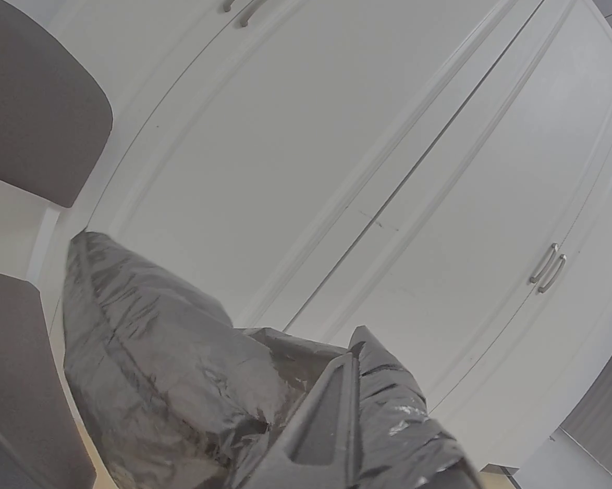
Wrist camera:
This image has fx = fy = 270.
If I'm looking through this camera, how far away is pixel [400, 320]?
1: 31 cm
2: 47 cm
2
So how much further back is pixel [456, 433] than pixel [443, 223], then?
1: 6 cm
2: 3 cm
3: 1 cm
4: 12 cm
4
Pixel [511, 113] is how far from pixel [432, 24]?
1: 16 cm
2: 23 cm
2
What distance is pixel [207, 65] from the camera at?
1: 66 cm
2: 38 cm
2
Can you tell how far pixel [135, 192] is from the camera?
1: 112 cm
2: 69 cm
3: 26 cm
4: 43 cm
4
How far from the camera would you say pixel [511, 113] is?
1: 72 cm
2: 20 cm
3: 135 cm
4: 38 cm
4
